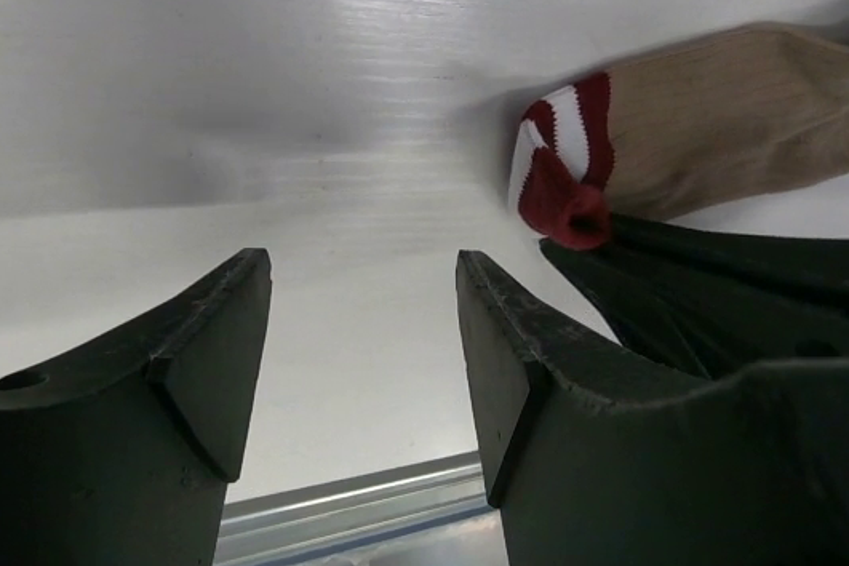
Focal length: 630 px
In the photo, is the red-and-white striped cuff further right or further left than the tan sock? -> left
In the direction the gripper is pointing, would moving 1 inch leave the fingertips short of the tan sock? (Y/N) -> Y
